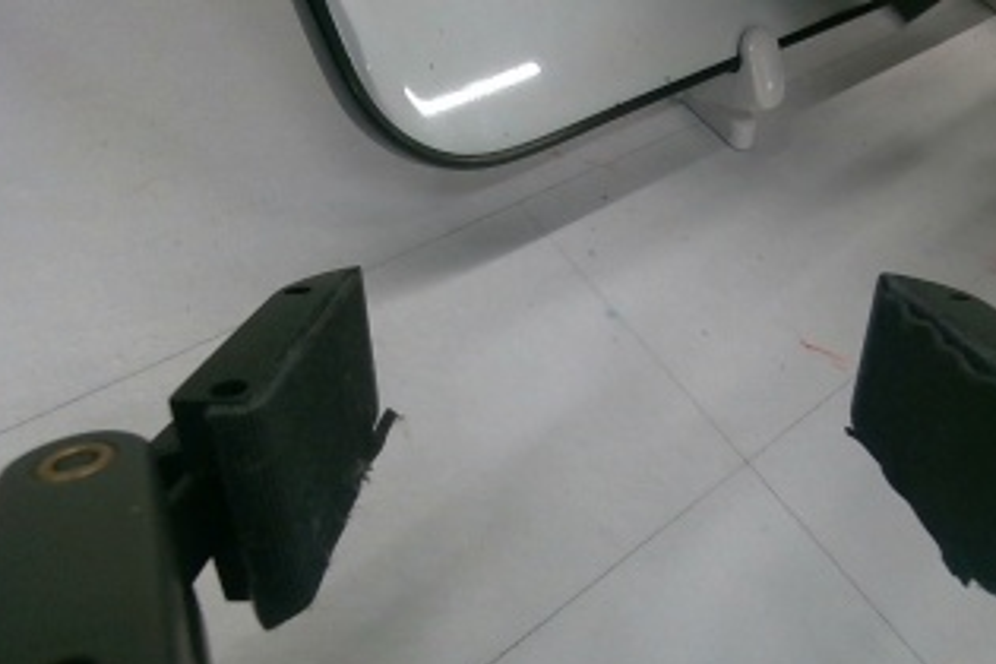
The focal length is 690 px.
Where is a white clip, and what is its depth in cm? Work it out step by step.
Pixel: (725, 102)
Opposite edges: (713, 126), (780, 55)
Size in pixels = sqrt((780 - 713)^2 + (126 - 55)^2) = 98 px
True size: about 2.8 cm
Depth = focal length * true size / size in pixels = 690 * 2.8 / 98 = 19.7 cm
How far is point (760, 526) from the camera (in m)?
0.157
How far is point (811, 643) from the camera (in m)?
0.145
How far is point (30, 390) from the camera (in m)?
0.143
